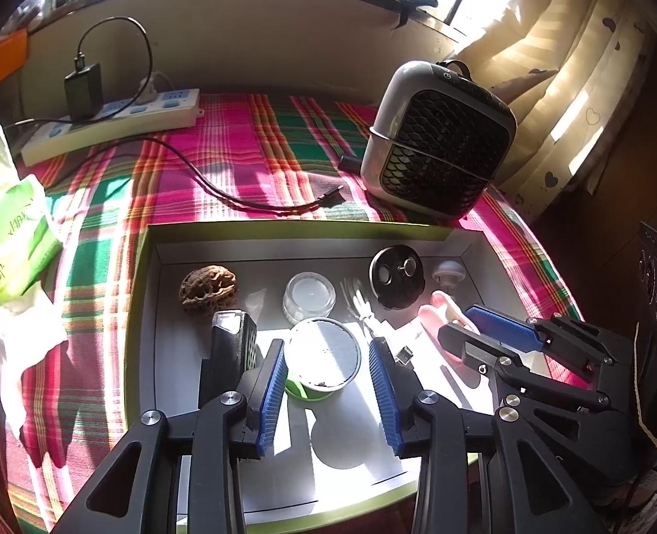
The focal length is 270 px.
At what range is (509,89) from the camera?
330mm

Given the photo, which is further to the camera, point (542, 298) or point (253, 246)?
point (542, 298)

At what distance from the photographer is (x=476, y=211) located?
0.297m

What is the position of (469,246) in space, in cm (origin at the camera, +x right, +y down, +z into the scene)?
(12.1, -1.8, 21.2)

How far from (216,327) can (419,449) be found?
0.094m

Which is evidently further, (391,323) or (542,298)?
(542,298)

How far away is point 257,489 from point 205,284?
101mm

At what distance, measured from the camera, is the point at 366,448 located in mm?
116

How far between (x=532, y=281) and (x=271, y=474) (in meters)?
0.311

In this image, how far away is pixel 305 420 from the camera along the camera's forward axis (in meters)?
0.119

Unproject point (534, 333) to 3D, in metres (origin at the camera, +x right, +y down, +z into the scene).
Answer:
(0.125, 0.039, 0.127)

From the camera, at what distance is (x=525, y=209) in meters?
0.701

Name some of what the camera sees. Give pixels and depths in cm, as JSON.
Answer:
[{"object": "tray", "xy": [151, 311], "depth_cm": 12.0}, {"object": "round tin", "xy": [322, 353], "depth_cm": 11.1}]

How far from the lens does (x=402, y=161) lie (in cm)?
19.9

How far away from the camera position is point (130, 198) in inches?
6.69

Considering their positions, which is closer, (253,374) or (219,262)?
(253,374)

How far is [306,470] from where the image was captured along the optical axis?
0.339ft

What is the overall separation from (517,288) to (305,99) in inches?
15.39
